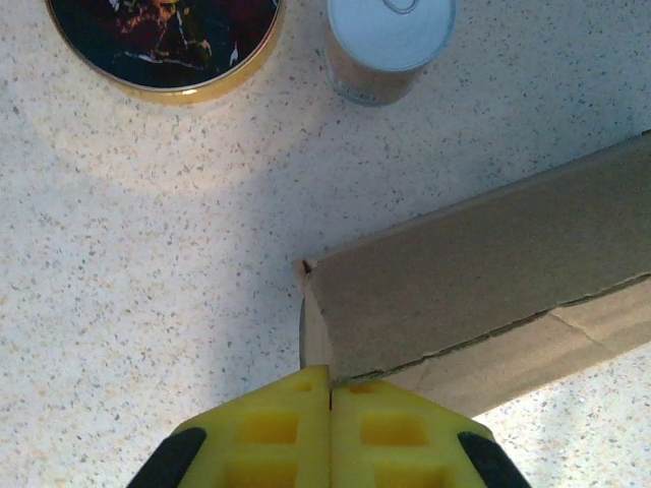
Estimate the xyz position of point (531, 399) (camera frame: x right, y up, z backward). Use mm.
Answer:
(154, -116, -293)

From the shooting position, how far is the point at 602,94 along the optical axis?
0.976ft

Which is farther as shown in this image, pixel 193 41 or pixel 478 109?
pixel 478 109

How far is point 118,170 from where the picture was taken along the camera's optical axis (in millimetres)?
273

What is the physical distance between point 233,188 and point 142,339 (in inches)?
4.81

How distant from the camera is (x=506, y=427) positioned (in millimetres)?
291

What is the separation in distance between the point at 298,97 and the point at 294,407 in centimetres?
25.0

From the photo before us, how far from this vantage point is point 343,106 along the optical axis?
0.284 metres

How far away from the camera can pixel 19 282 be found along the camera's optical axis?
0.880 feet

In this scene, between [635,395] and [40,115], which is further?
[635,395]

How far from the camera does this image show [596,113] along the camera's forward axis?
0.974ft

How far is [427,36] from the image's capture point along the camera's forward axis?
0.740ft

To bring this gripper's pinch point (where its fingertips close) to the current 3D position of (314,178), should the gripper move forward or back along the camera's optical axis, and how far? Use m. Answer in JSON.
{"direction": "forward", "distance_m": 0.189}

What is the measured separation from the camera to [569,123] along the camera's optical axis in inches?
11.63

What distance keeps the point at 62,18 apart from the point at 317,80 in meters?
0.168

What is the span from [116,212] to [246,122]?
0.361ft

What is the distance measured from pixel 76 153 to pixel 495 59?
30.8 cm

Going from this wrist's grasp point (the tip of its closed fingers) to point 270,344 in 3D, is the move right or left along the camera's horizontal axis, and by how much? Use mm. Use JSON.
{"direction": "left", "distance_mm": 40}

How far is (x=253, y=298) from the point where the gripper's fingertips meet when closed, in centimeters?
19.3

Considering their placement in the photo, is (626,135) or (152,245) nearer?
(152,245)

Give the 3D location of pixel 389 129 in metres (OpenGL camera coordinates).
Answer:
(0.046, 0.082, -0.286)

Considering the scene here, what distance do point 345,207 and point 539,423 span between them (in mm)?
217

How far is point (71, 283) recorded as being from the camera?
270 mm

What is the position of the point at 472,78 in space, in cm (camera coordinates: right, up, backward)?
(10.9, 12.2, -29.0)

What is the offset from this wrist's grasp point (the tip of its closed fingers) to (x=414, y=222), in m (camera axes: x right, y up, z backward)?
(0.061, 0.049, -0.186)
